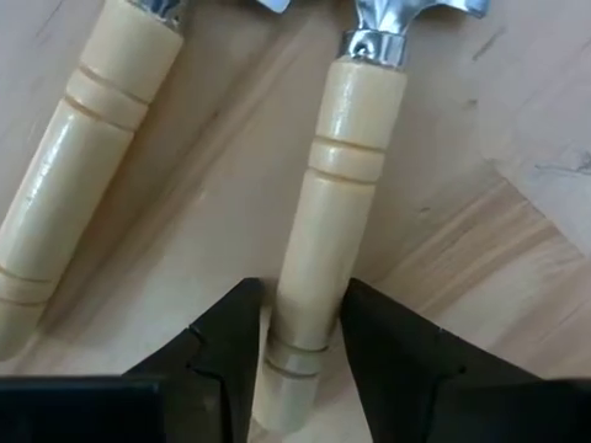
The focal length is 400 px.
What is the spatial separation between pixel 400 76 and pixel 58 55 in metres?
0.082

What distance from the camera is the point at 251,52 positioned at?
0.095 metres

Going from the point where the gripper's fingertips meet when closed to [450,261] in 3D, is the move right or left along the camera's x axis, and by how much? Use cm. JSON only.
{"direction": "right", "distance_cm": 4.0}

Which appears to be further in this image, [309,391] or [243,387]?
[309,391]

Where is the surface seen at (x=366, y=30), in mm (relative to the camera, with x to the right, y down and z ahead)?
(15, -41, 87)

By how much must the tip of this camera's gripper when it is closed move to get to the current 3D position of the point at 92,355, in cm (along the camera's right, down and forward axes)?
(-6.3, 2.0, 0.5)

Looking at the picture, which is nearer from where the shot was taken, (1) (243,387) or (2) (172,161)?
(1) (243,387)

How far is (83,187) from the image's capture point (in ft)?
0.300

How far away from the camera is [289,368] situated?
100 millimetres

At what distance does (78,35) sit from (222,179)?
49 millimetres

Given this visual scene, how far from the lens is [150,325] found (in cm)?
11.3

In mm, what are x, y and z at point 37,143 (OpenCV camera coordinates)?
(-67, -20, 99)

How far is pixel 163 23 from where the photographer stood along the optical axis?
0.084 meters

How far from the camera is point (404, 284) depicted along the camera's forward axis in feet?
0.372

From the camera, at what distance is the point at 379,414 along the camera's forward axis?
0.264 feet

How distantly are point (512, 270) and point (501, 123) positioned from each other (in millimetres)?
40

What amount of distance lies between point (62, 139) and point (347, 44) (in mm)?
67

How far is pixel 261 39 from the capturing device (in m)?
0.095

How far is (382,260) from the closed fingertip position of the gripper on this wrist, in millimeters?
24

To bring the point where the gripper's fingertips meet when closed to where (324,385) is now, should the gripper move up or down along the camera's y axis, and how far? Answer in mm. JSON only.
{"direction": "down", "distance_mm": 30}

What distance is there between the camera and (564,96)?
0.334 ft

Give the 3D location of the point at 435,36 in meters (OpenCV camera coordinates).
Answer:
(0.033, -0.044, 0.097)

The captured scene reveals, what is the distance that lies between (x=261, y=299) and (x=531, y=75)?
0.281 ft

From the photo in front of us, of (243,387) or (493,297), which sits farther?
(493,297)

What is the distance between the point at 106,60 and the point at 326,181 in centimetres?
5.5
